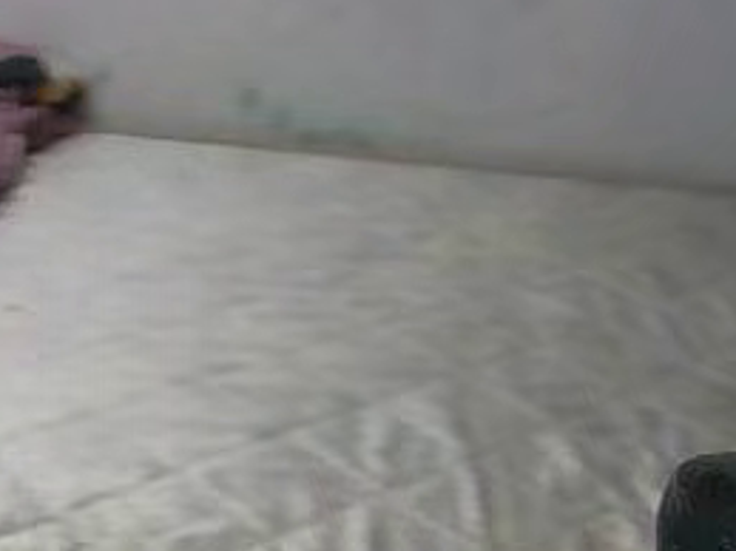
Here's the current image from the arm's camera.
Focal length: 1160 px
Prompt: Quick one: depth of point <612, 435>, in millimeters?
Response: Around 893 millimeters.

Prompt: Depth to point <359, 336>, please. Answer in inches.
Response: Around 39.0 inches.

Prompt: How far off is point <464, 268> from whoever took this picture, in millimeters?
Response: Around 1157 millimeters.

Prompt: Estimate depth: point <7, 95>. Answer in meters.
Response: Around 1.288 meters.

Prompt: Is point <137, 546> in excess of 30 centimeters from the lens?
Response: Yes.

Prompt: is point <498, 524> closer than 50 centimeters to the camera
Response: No.

